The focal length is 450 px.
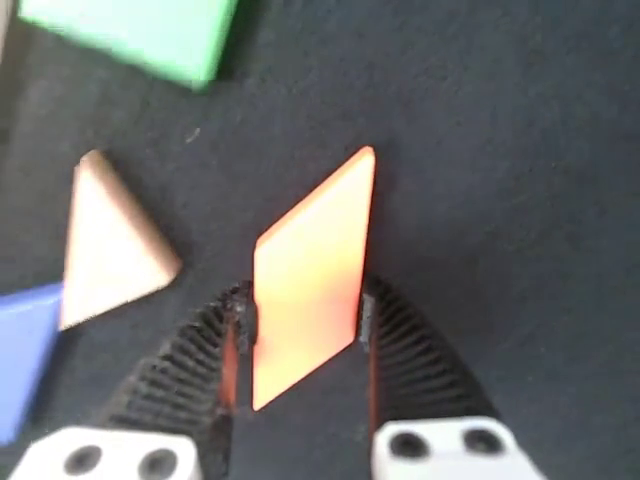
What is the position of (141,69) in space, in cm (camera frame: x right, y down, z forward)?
(-3.9, -3.7, 10.3)

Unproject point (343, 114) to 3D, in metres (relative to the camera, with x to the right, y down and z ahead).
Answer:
(0.007, -0.028, 0.107)

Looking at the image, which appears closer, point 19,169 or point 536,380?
point 19,169

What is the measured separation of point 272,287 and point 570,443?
4.62 inches

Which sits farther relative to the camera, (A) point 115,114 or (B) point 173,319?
(B) point 173,319

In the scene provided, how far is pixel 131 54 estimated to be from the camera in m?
0.092

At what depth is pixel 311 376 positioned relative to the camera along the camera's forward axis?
14.0 centimetres

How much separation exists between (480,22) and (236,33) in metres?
0.053

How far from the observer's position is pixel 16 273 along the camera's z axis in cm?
12.5

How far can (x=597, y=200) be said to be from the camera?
0.116 metres

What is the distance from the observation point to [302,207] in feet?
0.363

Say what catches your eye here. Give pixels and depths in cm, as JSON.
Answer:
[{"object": "tan triangle", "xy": [105, 245], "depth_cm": 11.1}]

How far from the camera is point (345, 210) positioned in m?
0.108

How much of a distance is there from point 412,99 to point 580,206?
5.2cm

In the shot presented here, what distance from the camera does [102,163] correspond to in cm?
11.0

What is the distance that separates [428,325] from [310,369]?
3.9 cm

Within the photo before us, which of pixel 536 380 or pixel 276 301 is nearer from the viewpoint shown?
pixel 276 301

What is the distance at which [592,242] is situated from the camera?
12.1 centimetres
